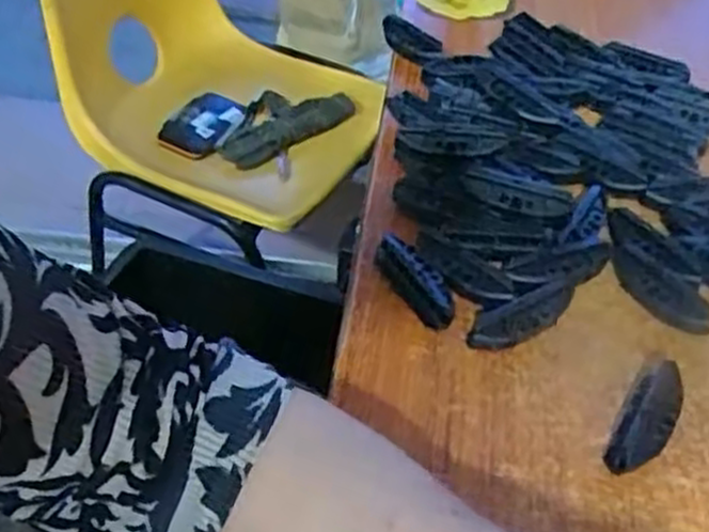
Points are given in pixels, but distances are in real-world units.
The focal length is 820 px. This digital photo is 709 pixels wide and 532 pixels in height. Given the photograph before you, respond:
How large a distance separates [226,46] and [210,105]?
0.113 m

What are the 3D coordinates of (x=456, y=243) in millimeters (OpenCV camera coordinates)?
(63, -14, 505)

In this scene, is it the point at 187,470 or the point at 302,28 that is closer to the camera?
the point at 187,470

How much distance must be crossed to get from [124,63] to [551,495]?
95.1cm

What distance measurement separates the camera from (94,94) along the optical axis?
3.683 feet

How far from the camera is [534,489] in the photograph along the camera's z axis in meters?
0.403

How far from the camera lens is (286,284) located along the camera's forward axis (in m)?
0.925

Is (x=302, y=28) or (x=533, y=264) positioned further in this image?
(x=302, y=28)

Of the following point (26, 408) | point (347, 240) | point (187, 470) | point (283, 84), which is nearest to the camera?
point (26, 408)

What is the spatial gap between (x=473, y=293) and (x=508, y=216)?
0.061 m

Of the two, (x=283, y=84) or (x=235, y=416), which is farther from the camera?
(x=283, y=84)

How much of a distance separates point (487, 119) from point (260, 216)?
0.438 metres

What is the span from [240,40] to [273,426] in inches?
38.58

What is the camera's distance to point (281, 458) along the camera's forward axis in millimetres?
343

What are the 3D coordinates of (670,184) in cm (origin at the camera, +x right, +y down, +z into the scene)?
(20.8, -5.4, 54.1)

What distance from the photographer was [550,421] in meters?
0.429

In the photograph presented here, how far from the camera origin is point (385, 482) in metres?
0.336

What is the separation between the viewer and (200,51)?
47.32 inches

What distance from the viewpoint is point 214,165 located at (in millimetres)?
1074

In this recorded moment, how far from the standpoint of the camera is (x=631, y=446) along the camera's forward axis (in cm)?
39.7

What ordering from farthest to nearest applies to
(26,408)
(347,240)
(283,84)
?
(283,84) > (347,240) > (26,408)

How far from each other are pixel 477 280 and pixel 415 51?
26.1 cm

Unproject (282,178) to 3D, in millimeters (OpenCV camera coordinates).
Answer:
(-90, -109, 1029)
